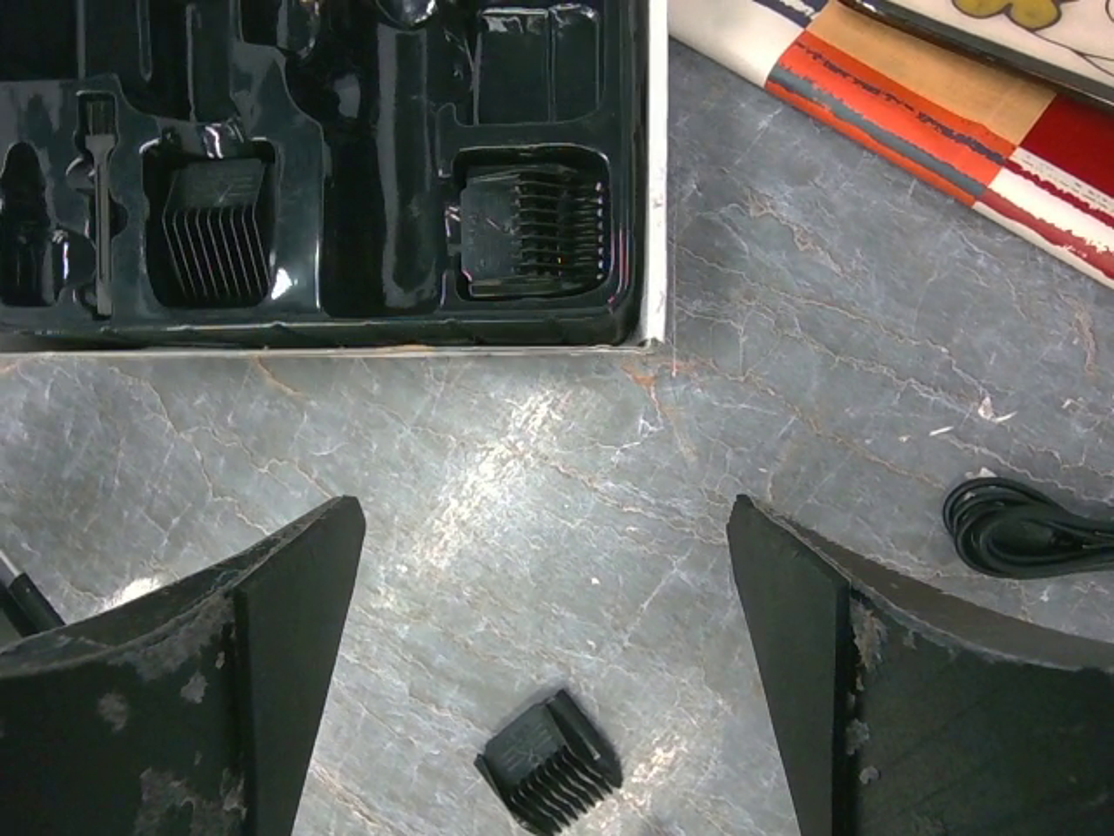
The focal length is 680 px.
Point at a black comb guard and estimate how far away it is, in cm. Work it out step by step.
Position in the image: (550, 765)
Edges: (503, 802), (597, 730)
Size in pixels = sqrt((597 - 503)^2 + (802 - 730)^2) = 118 px
True size ≈ 4.9 cm
Depth = focal length * true size / size in pixels = 680 * 4.9 / 118 = 28.2 cm
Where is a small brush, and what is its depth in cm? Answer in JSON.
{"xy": [98, 108], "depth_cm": 24.9}
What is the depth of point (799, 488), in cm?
26.9
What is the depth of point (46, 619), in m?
0.36
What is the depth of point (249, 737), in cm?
9.5
